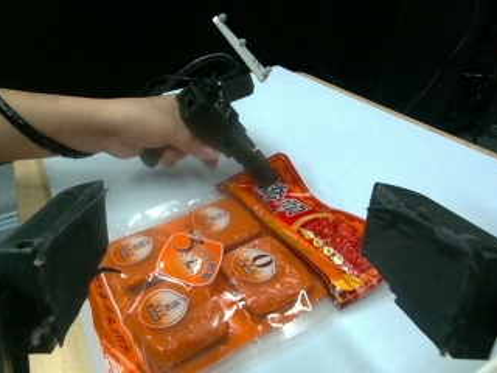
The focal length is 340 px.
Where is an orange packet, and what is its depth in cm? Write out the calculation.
Position in the image: (317, 229)
Edges: (271, 185), (377, 287)
Span in the image = √((377 - 271)² + (287 - 185)²) = 147 px
Real span ≈ 14.6 cm
Depth = focal length × real span / span in the image = 340 × 14.6 / 147 = 33.8 cm
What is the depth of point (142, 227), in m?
0.351
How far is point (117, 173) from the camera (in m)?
0.433
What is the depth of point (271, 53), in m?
1.546
